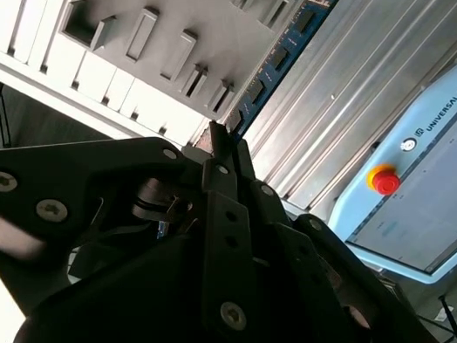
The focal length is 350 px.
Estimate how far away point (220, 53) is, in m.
0.392
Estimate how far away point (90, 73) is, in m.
0.416
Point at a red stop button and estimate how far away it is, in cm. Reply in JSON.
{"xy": [383, 179], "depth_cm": 41.0}
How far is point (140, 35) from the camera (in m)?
0.376
